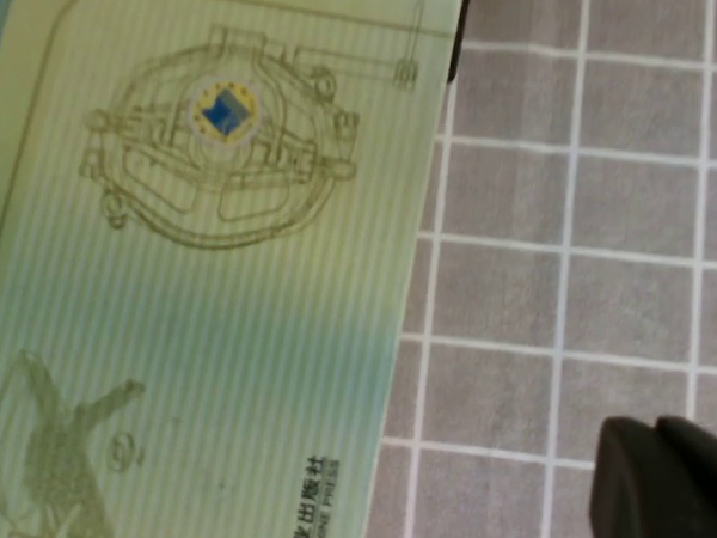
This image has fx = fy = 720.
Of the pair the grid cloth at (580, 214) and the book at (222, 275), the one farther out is the grid cloth.
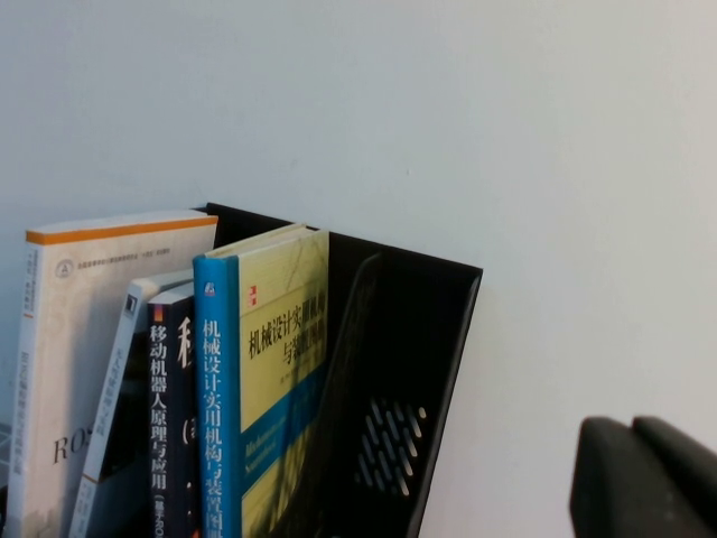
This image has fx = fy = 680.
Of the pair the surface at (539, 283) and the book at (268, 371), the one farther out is the surface at (539, 283).
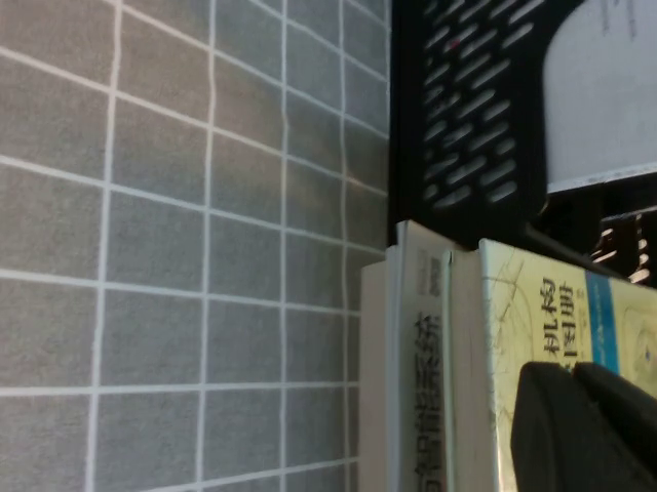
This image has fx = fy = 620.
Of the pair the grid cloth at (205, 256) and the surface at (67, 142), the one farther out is the grid cloth at (205, 256).
